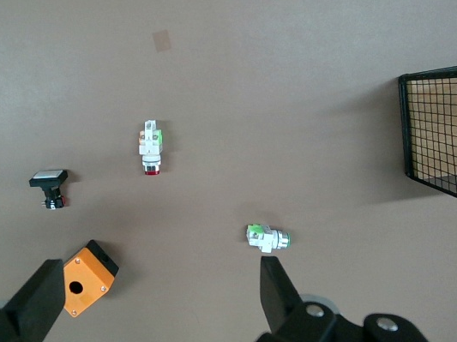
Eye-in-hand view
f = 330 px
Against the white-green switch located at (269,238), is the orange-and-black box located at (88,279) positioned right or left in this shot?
Left
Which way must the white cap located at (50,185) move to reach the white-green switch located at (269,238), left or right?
Right
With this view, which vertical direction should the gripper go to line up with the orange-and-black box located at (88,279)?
Down
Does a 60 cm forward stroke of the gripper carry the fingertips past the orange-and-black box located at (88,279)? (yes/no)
Yes
